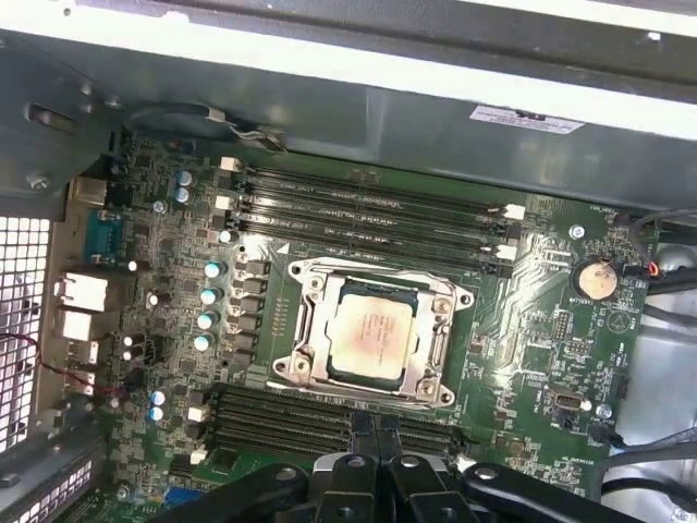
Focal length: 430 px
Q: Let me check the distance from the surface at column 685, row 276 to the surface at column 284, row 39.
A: 25.8 cm
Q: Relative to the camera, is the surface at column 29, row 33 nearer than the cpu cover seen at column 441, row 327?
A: yep
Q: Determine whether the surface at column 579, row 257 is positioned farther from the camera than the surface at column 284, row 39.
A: yep
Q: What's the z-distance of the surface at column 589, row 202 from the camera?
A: 23.1 cm
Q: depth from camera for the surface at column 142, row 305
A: 24.6 cm
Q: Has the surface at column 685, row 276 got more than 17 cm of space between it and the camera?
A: yep
